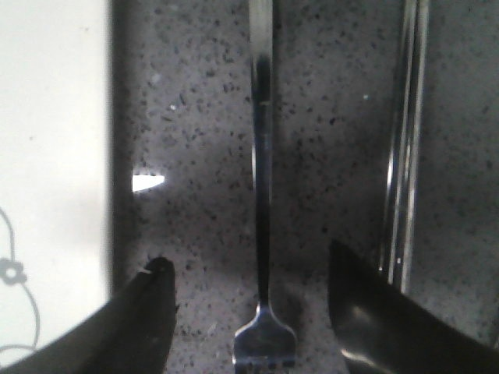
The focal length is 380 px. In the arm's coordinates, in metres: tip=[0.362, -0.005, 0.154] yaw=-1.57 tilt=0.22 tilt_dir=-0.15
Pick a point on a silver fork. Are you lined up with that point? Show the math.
Silver fork: at (263, 195)
Spot straight below the gripper: (253, 248)
Gap right in the image ≈ 0.004 m
Gap up in the image ≈ 0.020 m
Image right, in the arm's axes = (cos(yaw), sin(yaw)) = (cos(-1.57), sin(-1.57)) = (0.001, -1.000)
Image up, in the arm's axes = (-sin(yaw), cos(yaw)) = (1.000, 0.001)
Move = gap right * image right + gap up * image up = 0.004 * (0.001, -1.000) + 0.020 * (1.000, 0.001) = (0.020, -0.004) m
New position = tip + move = (0.362, -0.005) + (0.020, -0.004) = (0.382, -0.009) m
Length of the move = sqrt(0.020^2 + (-0.004)^2) = 0.02040 m
Lined up (within 0.02 m)? 0.02040 >= 0.02, so no
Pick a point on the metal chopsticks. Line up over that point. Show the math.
Metal chopsticks: at (405, 140)
Spot straight below the gripper: (253, 248)
Gap right in the image ≈ 0.058 m
Gap up in the image ≈ 0.040 m
Image right, in the arm's axes = (cos(yaw), sin(yaw)) = (cos(-1.57), sin(-1.57)) = (0.001, -1.000)
Image up, in the arm's axes = (-sin(yaw), cos(yaw)) = (1.000, 0.001)
Move = gap right * image right + gap up * image up = 0.058 * (0.001, -1.000) + 0.040 * (1.000, 0.001) = (0.040, -0.058) m
New position = tip + move = (0.362, -0.005) + (0.040, -0.058) = (0.402, -0.063) m
Length of the move = sqrt(0.040^2 + (-0.058)^2) = 0.070 m
Already lined up (within 0.02 m)? 0.070 >= 0.02, so no
